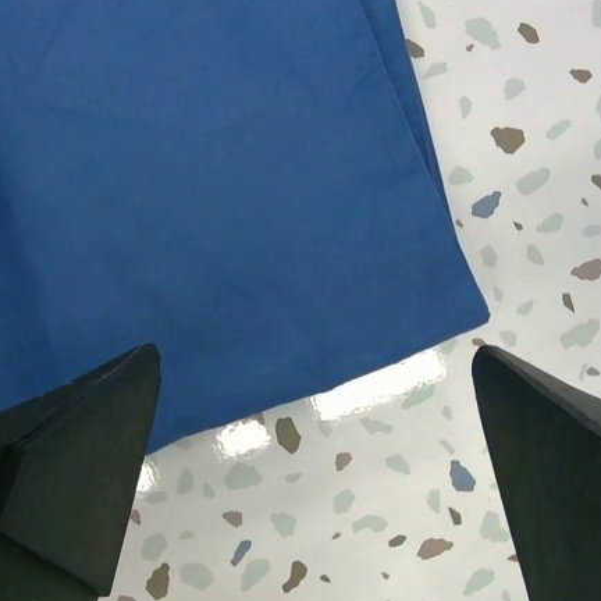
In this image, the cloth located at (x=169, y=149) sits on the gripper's left.
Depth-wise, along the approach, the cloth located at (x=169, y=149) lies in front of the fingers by 14.9 cm.
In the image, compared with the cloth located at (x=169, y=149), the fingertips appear lower.
